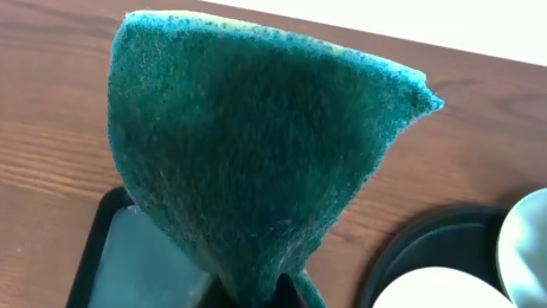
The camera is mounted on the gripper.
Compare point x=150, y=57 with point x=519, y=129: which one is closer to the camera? Point x=150, y=57 sits closer.
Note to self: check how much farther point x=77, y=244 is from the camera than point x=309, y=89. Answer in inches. That's about 11.5 inches.
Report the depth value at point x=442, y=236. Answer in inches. Estimated at 17.2 inches.
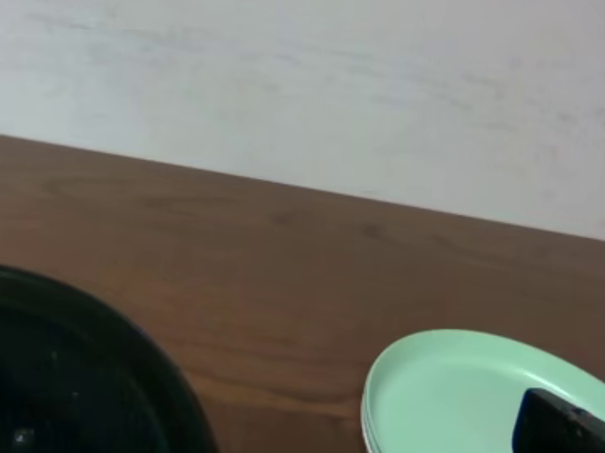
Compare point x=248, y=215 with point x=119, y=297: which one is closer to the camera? Point x=119, y=297 sits closer.
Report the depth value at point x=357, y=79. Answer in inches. Estimated at 22.2 inches.
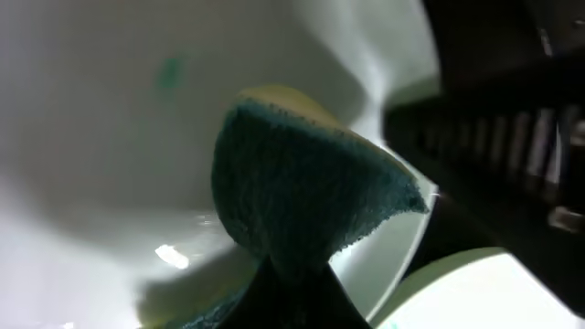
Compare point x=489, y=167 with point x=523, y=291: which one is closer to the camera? Point x=489, y=167 sits closer.
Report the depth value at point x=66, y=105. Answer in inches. Estimated at 3.2 inches.
